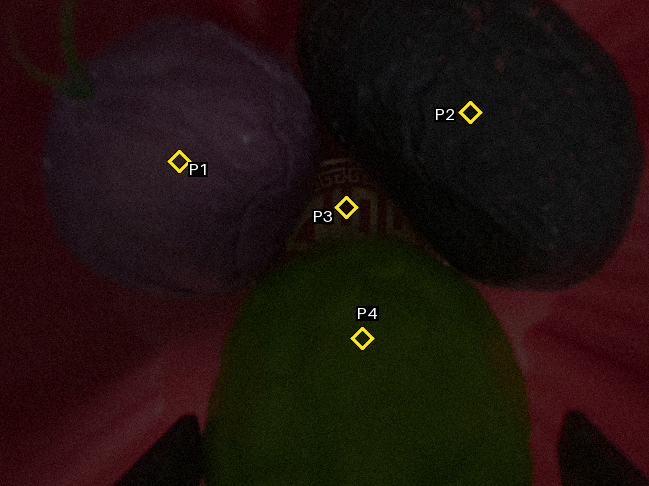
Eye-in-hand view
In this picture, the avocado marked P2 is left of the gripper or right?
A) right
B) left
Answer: A) right
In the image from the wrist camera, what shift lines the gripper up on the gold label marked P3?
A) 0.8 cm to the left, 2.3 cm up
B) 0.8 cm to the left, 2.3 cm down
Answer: A) 0.8 cm to the left, 2.3 cm up
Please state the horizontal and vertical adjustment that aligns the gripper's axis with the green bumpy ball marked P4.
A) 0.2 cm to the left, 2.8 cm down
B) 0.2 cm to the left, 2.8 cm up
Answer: B) 0.2 cm to the left, 2.8 cm up
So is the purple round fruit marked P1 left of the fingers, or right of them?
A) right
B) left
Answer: B) left
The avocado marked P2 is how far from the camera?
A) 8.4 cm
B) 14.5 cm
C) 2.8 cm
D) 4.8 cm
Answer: A) 8.4 cm
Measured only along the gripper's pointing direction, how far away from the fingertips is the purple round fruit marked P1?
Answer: 1.2 cm
